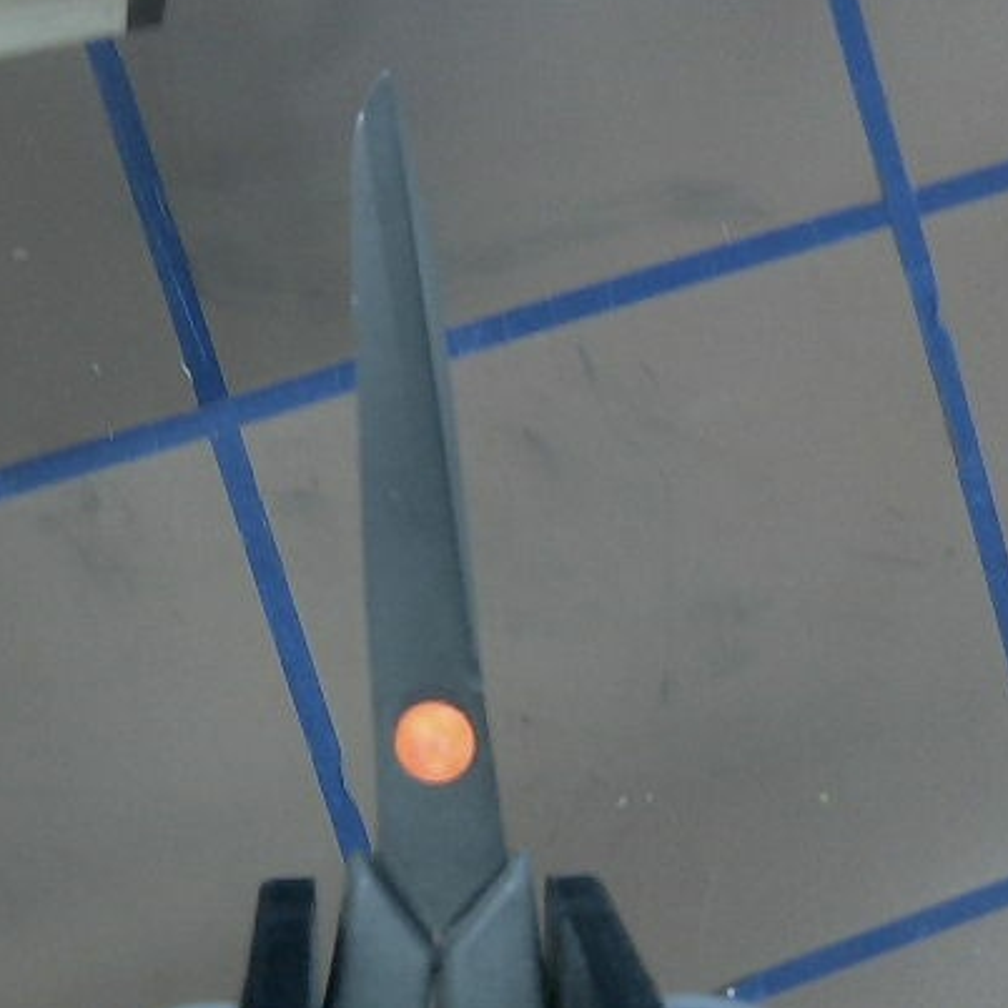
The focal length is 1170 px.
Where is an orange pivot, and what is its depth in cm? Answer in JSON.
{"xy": [435, 740], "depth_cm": 15.2}
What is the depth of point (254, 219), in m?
0.370
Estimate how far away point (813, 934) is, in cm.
40.0
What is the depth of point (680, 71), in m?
0.380
